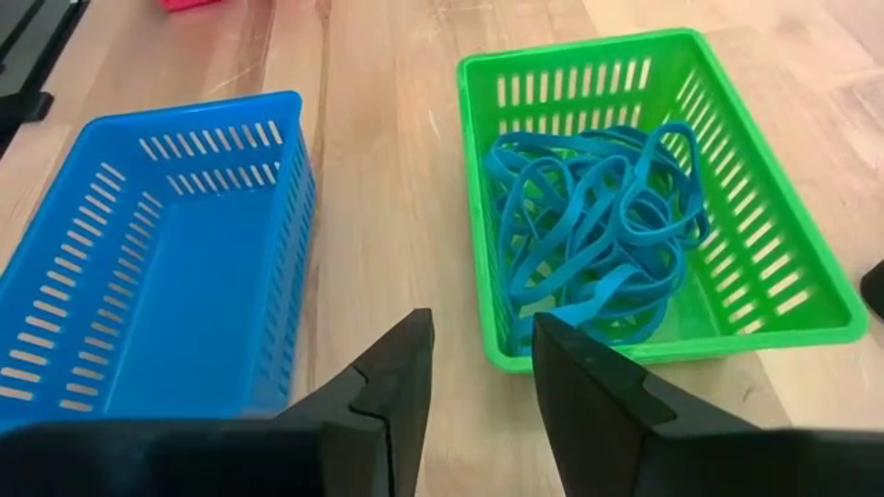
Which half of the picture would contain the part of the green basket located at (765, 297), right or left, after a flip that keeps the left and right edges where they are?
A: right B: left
A
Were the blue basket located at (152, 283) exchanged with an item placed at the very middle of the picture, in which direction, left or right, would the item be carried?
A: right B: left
B
